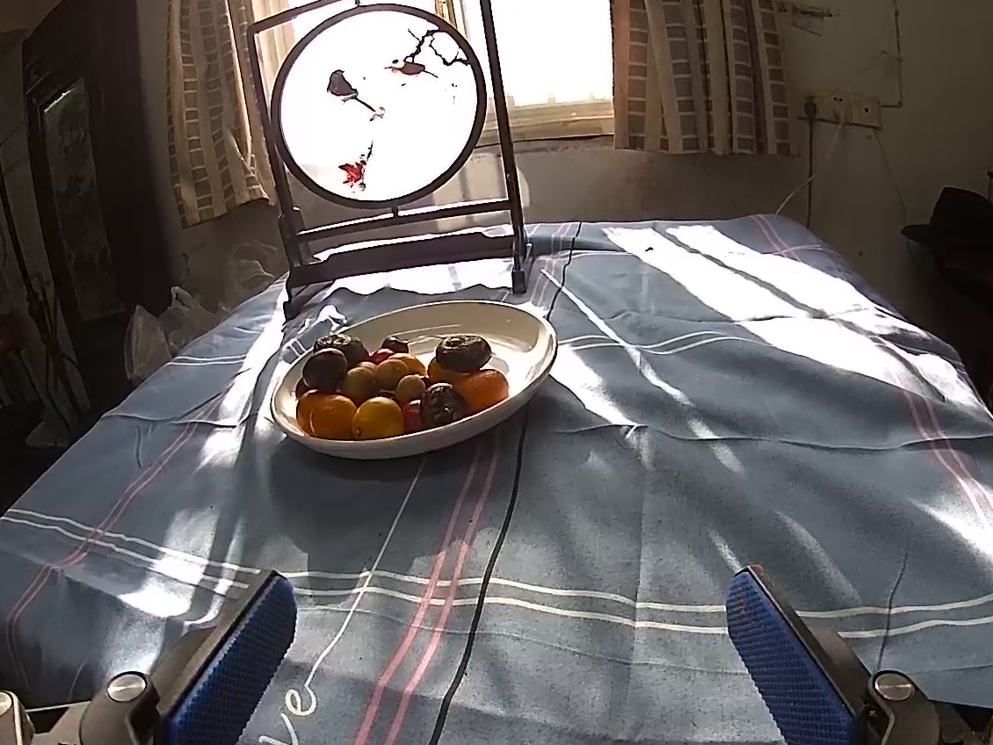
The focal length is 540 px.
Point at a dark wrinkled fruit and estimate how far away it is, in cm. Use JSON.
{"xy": [458, 352], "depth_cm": 41.0}
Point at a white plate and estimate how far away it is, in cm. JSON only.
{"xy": [521, 341], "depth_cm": 51.0}
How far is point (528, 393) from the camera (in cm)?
39.8
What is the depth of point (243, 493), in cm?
38.6
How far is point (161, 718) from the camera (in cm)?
5.8
